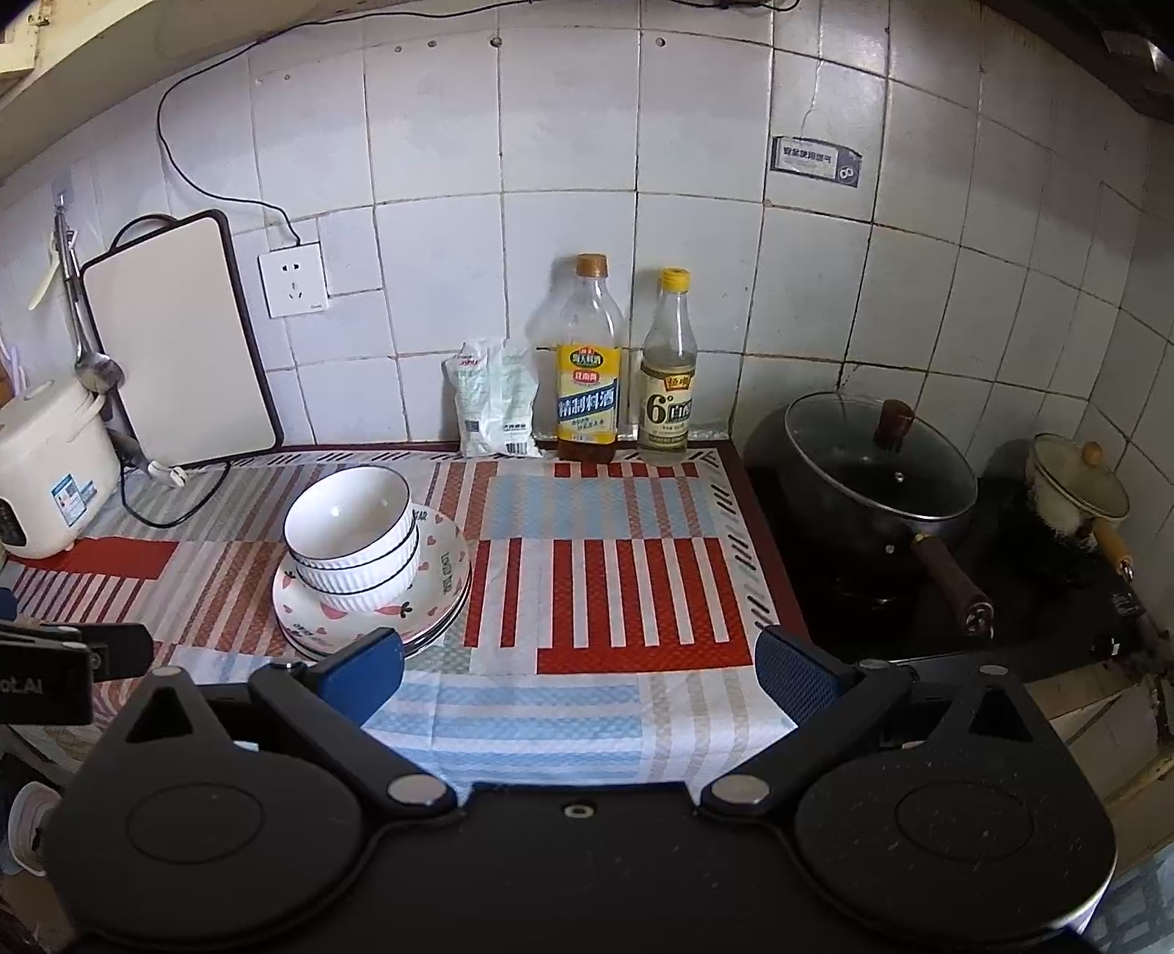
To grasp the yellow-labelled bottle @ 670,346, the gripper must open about 6.4 cm.
